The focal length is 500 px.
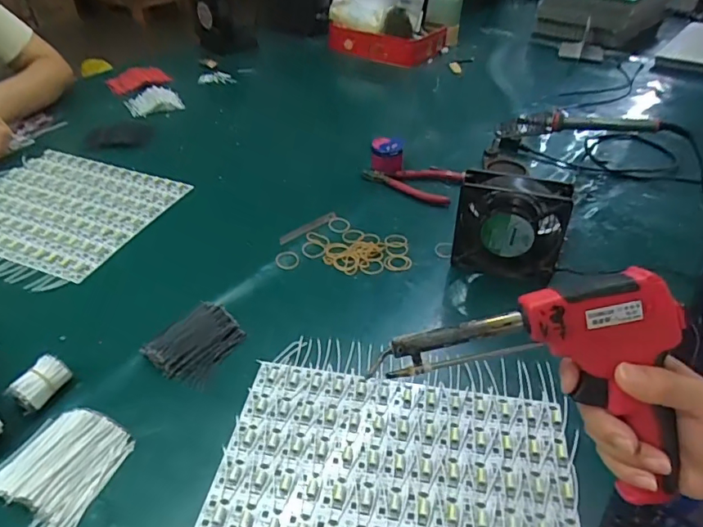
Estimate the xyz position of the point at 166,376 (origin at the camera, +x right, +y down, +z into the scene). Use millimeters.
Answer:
(-185, 113, 494)

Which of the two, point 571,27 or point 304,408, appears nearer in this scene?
point 304,408

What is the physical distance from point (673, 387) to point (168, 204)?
64.8cm

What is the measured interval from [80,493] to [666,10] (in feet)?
5.212

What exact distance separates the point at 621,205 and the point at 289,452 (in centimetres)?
57.0

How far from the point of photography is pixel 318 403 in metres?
0.472

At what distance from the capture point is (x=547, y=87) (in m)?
0.953

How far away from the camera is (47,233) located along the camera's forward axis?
0.669m

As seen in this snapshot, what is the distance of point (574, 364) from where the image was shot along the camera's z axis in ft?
1.066

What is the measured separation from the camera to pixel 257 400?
476 millimetres

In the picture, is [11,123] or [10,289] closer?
[10,289]

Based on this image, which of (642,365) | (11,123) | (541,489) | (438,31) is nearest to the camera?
(642,365)

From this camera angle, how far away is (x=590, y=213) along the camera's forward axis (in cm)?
69.9

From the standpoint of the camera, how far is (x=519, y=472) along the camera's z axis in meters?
0.418

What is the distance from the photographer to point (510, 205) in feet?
1.862

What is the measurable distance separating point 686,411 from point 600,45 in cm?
111.7

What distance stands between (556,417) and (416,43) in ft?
2.654

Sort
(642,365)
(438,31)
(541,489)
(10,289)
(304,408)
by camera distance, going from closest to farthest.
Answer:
(642,365)
(541,489)
(304,408)
(10,289)
(438,31)

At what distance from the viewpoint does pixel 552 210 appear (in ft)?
1.779

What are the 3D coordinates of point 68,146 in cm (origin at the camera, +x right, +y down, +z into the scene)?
(-48.8, -20.2, 84.9)

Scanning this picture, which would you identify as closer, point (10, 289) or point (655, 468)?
point (655, 468)

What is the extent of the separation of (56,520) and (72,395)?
0.125 meters

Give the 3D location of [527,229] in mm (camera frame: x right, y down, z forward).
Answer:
(196, -38, 560)
